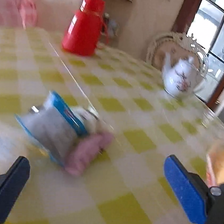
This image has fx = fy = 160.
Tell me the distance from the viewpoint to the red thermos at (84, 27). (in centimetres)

53.5 centimetres

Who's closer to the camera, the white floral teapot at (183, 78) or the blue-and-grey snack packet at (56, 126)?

the blue-and-grey snack packet

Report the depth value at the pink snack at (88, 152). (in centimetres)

20.3 centimetres

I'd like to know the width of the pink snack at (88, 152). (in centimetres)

2.8 centimetres

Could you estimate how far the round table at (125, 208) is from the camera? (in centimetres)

17.3 centimetres

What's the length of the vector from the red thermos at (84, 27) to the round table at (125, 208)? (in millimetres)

566 millimetres

